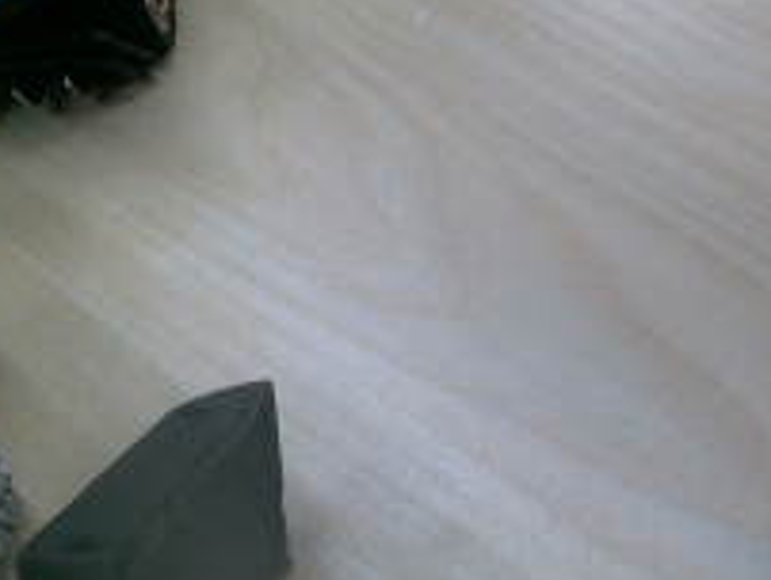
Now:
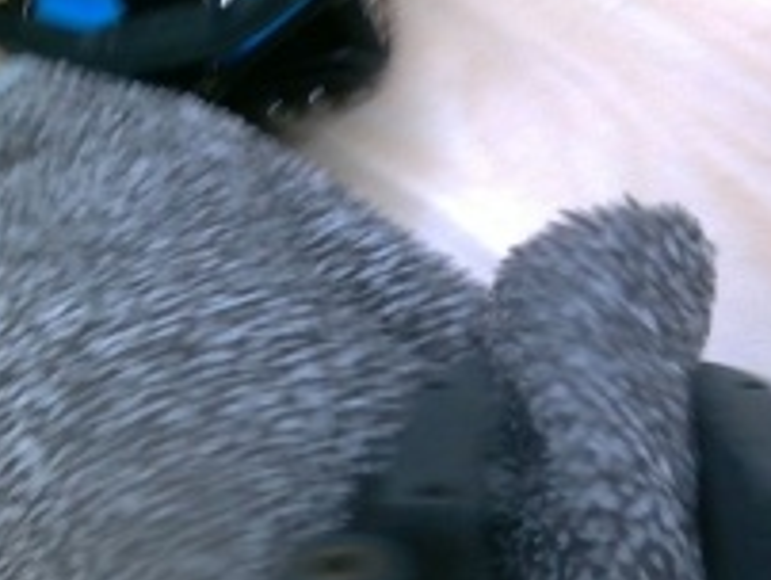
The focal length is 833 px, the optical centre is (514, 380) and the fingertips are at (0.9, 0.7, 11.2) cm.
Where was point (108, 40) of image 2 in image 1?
out of view
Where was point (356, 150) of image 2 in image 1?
[109, 157]
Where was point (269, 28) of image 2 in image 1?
out of view
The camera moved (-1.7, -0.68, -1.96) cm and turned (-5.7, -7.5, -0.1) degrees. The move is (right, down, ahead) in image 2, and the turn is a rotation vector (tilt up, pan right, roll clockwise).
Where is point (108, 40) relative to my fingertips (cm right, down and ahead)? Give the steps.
Same point in image 1: out of view, so can't triangulate
Depth by eye ≈ 12.5 cm
Right of the camera = (x - centre x) × depth / focal length = (108 - 514) × 12.5 / 833 = -6.1 cm
Down from the camera = (y - centre y) × depth / focal length = (40 - 380) × 12.5 / 833 = -5.1 cm
Offset = (right, down, depth) - fingertips = (-6.1, -5.1, 12.5) - (0.9, 0.7, 11.2) = (-7.0, -5.8, 1.3) cm
If I closed now, would that point be between the fingertips? no
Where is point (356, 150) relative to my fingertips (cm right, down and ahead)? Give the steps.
Same point in image 1: (109, 157)
Lens distortion: small
With the camera's turn undone = (109, 157) rotated by (5.7, 7.5, 0.1) degrees = (227, 79)
Shift in x = 227 - 356 = -129 px
Pixels from centre = 227 - 514 = -287 px
Depth = (focal length × move right - pixels from centre × move ahead) / shift = (833 × (-1.7) - (-287) × (-1.96)) / (-129) = (-1416.1 - 562.52) / (-129) = -1978.62 / (-129) = 15.3 cm
Right of the camera = (x - centre x) × depth / focal length = (356 - 514) × 15.3 / 833 = -2.9 cm
Down from the camera = (y - centre y) × depth / focal length = (150 - 380) × 15.3 / 833 = -4.2 cm
Offset = (right, down, depth) - fingertips = (-2.9, -4.2, 15.3) - (0.9, 0.7, 11.2) = (-3.8, -4.9, 4.1) cm
If I closed now, would that point be between the fingertips? no
